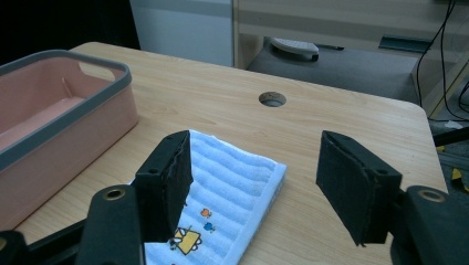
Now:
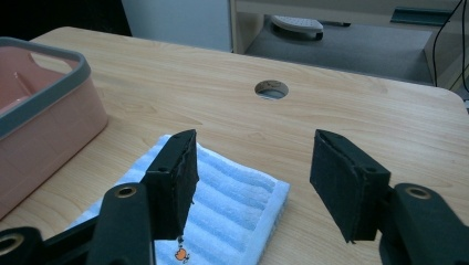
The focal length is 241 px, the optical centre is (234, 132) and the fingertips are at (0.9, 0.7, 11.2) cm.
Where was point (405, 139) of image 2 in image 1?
[378, 139]
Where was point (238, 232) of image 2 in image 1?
[247, 198]
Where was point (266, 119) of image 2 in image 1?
[267, 122]
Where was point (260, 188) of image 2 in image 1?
[264, 168]
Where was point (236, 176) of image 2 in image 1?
[245, 160]
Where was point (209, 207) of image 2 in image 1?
[225, 181]
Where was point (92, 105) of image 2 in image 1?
[129, 106]
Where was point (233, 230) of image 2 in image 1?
[244, 197]
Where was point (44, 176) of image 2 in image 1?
[92, 158]
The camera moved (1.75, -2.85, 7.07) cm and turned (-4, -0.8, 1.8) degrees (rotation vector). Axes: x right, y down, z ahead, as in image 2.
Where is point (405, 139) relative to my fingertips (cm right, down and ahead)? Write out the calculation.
Same point in image 1: (378, 139)
Lens distortion: small
With the camera's turn undone = (378, 139) rotated by (4, 0.8, -1.8) degrees = (383, 118)
Disparity in x = 383 − 405 = -22 px
Pixels from centre = 383 − 234 = 149 px
Depth = (focal length × move right − pixels from centre × move ahead) ÷ disparity = (241 × 1.75 − 149 × 7.07) ÷ (-22) = (421.75 − 1053.43) ÷ (-22) = -631.68 ÷ (-22) = 28.7 cm
Right of the camera ≈ 20.6 cm
Down from the camera ≈ 0.9 cm
From the fingertips = (right, down, depth) − fingertips = (20.6, 0.9, 28.7) − (0.9, 0.7, 11.2) = (19.7, 0.2, 17.5) cm
Would the fingertips close on that exact spot? no
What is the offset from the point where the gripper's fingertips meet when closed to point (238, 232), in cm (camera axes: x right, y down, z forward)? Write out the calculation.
Same point in image 1: (247, 198)
Lens distortion: small
With the camera's turn undone = (247, 198) rotated by (4, 0.8, -1.8) degrees = (252, 180)
Disparity in y = 180 − 232 = -52 px
Pixels from centre = 180 − 132 = 48 px
Depth = (focal length × move down − pixels from centre × move ahead) ÷ disparity = (241 × (-2.85) − 48 × 7.07) ÷ (-52) = (-686.85 − 339.36) ÷ (-52) = -1026.21 ÷ (-52) = 19.7 cm
Right of the camera = (x − centre x) × depth ÷ focal length = (238 − 234) × 19.7 ÷ 241 = 0.3 cm
Down from the camera = (y − centre y) × depth ÷ focal length = (232 − 132) × 19.7 ÷ 241 = 8.2 cm
From the fingertips = (right, down, depth) − fingertips = (0.3, 8.2, 19.7) − (0.9, 0.7, 11.2) = (-0.6, 7.5, 8.5) cm
Would the fingertips close on that exact spot? no
